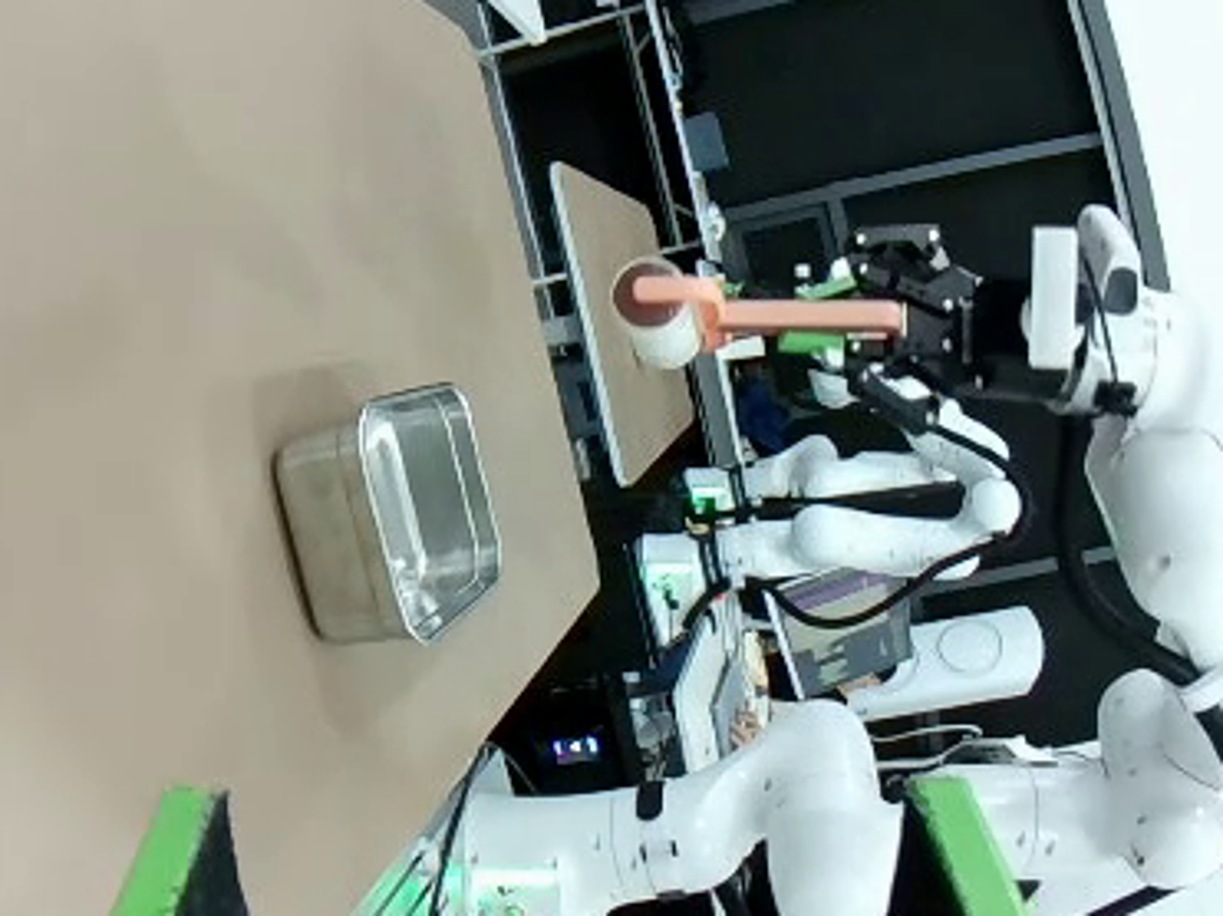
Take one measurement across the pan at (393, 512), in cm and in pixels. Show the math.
Actual size ~ 11.8 cm
Edge pixels: (362, 407), (418, 644)
Size in the image = sqrt((418 - 362)**2 + (644 - 407)**2) = 244 px
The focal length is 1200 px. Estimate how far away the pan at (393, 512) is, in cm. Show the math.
Depth = focal length * actual size / size in the image = 1200 * 11.8 / 244 = 58.0 cm
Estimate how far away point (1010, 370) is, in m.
0.679
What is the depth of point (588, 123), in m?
4.135
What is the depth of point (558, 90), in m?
4.137
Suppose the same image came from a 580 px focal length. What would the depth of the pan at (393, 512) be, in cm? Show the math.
Depth = focal length * actual size / size in the image = 580 * 11.8 / 244 = 28.0 cm
